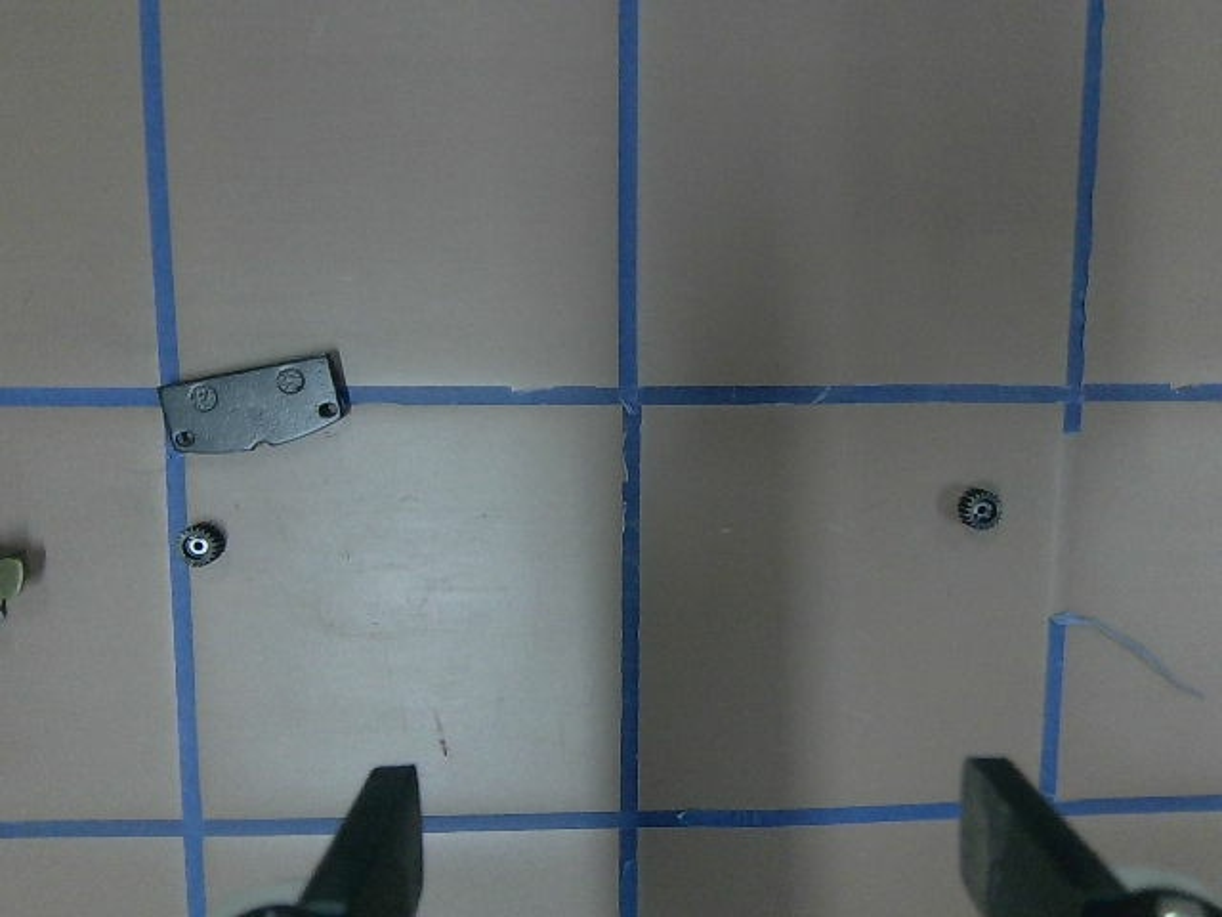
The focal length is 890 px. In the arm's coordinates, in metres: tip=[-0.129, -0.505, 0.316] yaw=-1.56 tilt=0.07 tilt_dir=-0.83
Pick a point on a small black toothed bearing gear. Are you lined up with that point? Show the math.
Small black toothed bearing gear: at (978, 505)
Where the gripper would land: (614, 528)
Error right in the picture ≈ 0.198 m
Error up in the picture ≈ 0.008 m
Picture right, in the arm's axes = (cos(yaw), sin(yaw)) = (cos(-1.56), sin(-1.56)) = (0.011, -1.000)
Picture up, in the arm's axes = (-sin(yaw), cos(yaw)) = (1.000, 0.011)
Move = error right * picture right + error up * picture up = 0.198 * (0.011, -1.000) + 0.008 * (1.000, 0.011) = (0.010, -0.198) m
New position = tip + move = (-0.129, -0.505) + (0.010, -0.198) = (-0.119, -0.703) m
Distance to move = sqrt(0.010^2 + (-0.198)^2) = 0.198 m
Lined up (within 0.02 m)? 0.198 >= 0.02, so no
